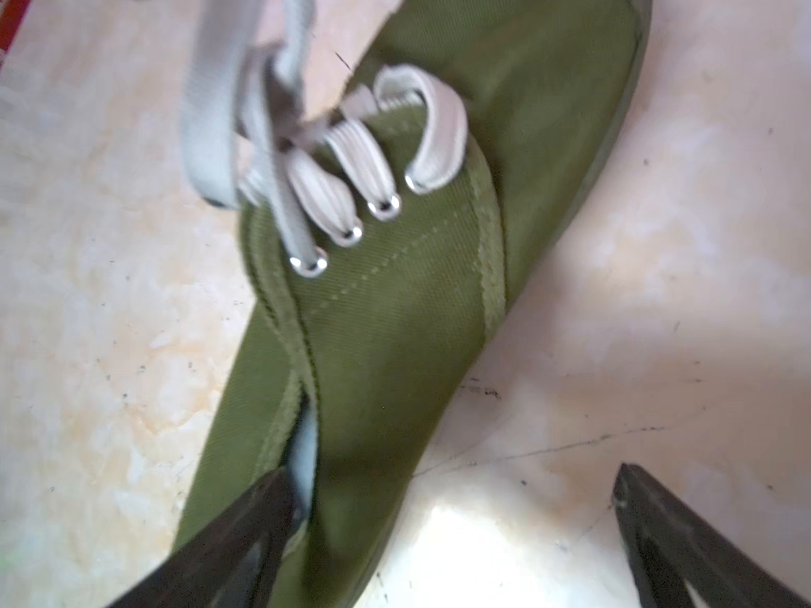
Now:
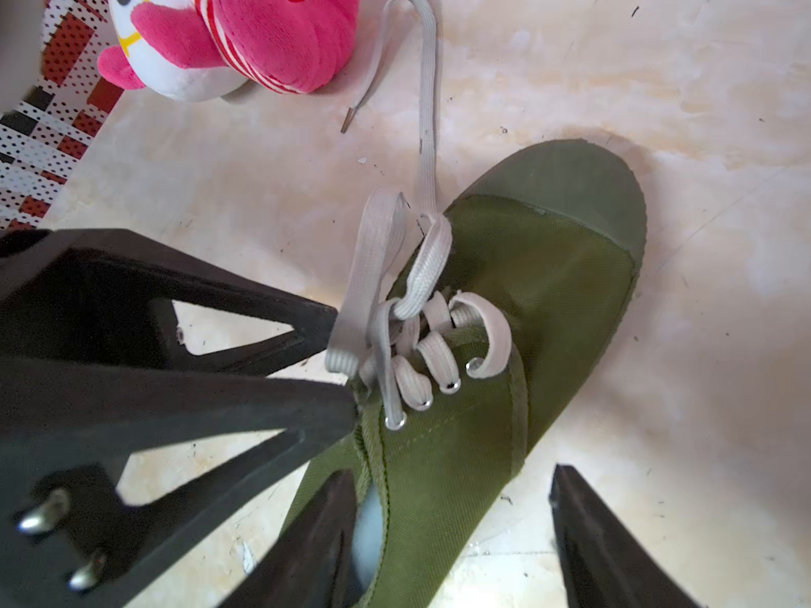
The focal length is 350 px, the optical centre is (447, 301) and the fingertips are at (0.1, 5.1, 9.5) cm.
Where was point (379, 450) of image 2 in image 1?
[291, 309]
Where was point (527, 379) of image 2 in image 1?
[497, 199]
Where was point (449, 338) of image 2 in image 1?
[373, 125]
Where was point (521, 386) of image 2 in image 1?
[490, 205]
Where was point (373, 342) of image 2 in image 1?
[248, 126]
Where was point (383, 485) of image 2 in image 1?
[307, 361]
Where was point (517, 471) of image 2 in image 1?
[493, 336]
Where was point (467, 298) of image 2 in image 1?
[399, 71]
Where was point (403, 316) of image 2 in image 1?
[287, 73]
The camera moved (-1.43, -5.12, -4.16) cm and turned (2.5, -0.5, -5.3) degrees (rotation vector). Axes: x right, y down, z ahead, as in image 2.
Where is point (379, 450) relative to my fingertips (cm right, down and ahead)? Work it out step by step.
Match in image 1: (291, 309)
Lens distortion: small
Without the rotation = (291, 309) rotated by (-2.5, 0.5, 5.3) degrees = (294, 310)
Parallax in y = 310 - 450 = -140 px
Pixels from centre = 310 - 301 = 9 px
Depth = (focal length * move down - pixels from centre * move ahead) / parallax = (350 * (-5.12) - 9 * (-4.16)) / (-140) = (-1792 - (-37.44)) / (-140) = -1754.56 / (-140) = 12.5 cm
Right of the camera ≈ -2.4 cm
Down from the camera ≈ 5.0 cm
From the fingertips = (right, down, depth) - fingertips = (-2.4, 5.0, 12.5) - (0.1, 5.1, 9.5) = (-2.5, -0.1, 3.0) cm
If I closed now, would that point be between the fingertips? no
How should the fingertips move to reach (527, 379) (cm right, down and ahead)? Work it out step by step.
Match in image 1: (497, 199)
Lens distortion: small
Without the rotation = (497, 199) rotated by (-2.5, 0.5, 5.3) degrees = (508, 220)
Parallax in y = 220 - 379 = -159 px
Pixels from centre = 220 - 301 = -81 px
Depth = (focal length * move down - pixels from centre * move ahead) / parallax = (350 * (-5.12) - (-81) * (-4.16)) / (-159) = (-1792 - 336.96) / (-159) = -2128.96 / (-159) = 13.4 cm
Right of the camera ≈ 3.1 cm
Down from the camera ≈ 2.8 cm
From the fingertips = (right, down, depth) - fingertips = (3.1, 2.8, 13.4) - (0.1, 5.1, 9.5) = (3.0, -2.3, 3.9) cm
If I closed now, would that point be between the fingertips? no
